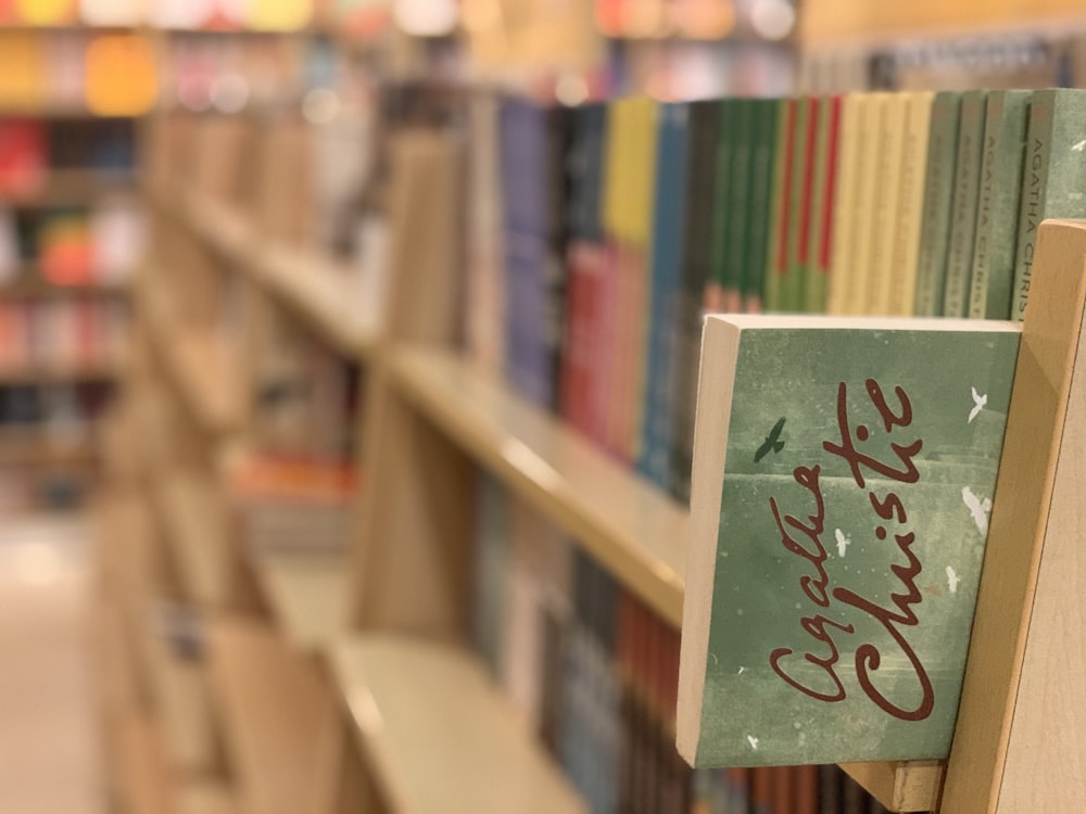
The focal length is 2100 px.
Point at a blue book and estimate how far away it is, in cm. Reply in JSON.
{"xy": [664, 290], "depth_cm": 97.1}
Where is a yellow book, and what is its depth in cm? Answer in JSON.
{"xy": [910, 203], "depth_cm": 75.4}
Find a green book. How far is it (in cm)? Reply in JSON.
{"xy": [837, 533], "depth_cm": 65.9}
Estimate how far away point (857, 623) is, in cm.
66.5
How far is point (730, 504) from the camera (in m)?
0.653
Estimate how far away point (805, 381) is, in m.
0.649
